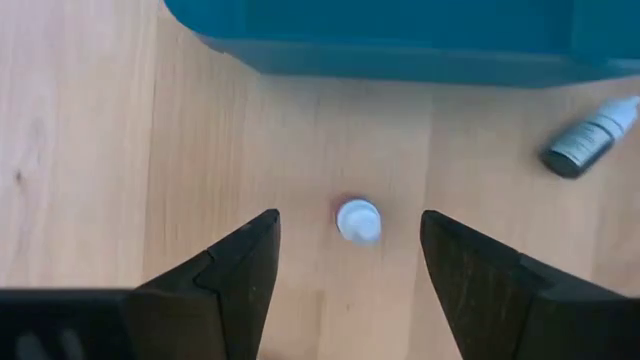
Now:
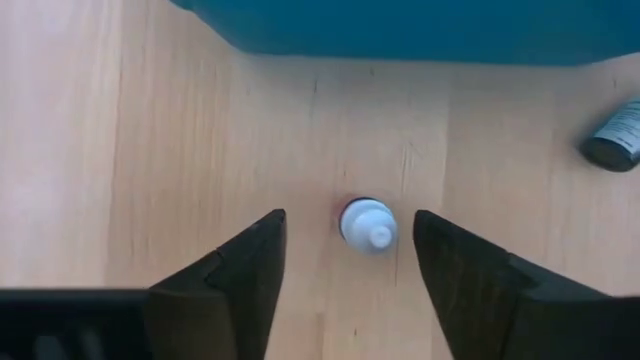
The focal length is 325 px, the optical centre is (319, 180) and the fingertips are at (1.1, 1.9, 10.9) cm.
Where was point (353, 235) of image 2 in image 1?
[347, 229]
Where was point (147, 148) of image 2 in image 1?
[177, 153]
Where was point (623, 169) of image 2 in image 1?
[573, 177]
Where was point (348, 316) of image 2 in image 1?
[343, 294]
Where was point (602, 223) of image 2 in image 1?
[556, 221]
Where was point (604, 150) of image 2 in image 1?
[558, 161]
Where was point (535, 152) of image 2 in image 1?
[502, 161]
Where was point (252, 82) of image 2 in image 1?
[265, 97]
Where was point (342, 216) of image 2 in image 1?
[338, 212]
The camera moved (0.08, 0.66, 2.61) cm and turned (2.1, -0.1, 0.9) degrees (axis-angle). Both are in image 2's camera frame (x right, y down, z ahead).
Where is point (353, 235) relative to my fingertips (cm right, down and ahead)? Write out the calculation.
Same point in image 1: (347, 229)
Lens distortion: small
Without the rotation = (347, 229) rotated by (-2.1, 0.1, -0.9) degrees = (349, 241)
Disparity in y = 241 - 235 = 6 px, too small to triangulate
Depth by eye ~ 11.0 cm
Right of the camera = (x - centre x) * depth / focal length = (353 - 319) * 11.0 / 325 = 1.2 cm
Down from the camera = (y - centre y) * depth / focal length = (235 - 180) * 11.0 / 325 = 1.9 cm
From the fingertips = (right, down, depth) - fingertips = (1.2, 1.9, 11.0) - (1.1, 1.9, 10.9) = (0.1, 0.0, 0.1) cm
Between the fingers? yes
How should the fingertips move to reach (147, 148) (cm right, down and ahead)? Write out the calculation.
Same point in image 1: (177, 153)
Lens distortion: small
Without the rotation = (177, 153) rotated by (-2.1, 0.1, -0.9) degrees = (178, 167)
Disparity in x = 178 - 147 = 31 px
Pixels from centre = 178 - 319 = -141 px
Depth = (focal length * move right - pixels from centre * move ahead) / disparity = (325 * 0.08 - (-141) * 2.61) / 31 = (26 - (-368.01)) / 31 = 394.01 / 31 = 12.7 cm
Right of the camera = (x - centre x) * depth / focal length = (147 - 319) * 12.7 / 325 = -6.7 cm
Down from the camera = (y - centre y) * depth / focal length = (148 - 180) * 12.7 / 325 = -1.3 cm
From the fingertips = (right, down, depth) - fingertips = (-6.7, -1.3, 12.7) - (1.1, 1.9, 10.9) = (-7.8, -3.2, 1.8) cm
Between the fingers? no
